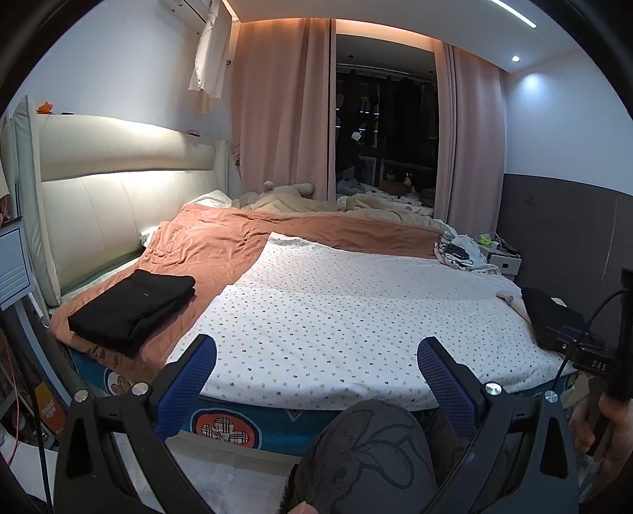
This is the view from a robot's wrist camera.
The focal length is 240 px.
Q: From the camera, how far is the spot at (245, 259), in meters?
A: 0.90 metres.
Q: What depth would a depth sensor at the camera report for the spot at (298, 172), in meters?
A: 1.75 metres.
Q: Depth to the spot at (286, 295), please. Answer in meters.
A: 0.66 metres.
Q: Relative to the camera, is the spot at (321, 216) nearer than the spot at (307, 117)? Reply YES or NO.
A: YES.
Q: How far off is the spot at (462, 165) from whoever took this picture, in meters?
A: 1.63 metres.
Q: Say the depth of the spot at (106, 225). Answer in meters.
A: 0.68 metres.
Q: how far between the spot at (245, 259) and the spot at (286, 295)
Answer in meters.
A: 0.32 metres.
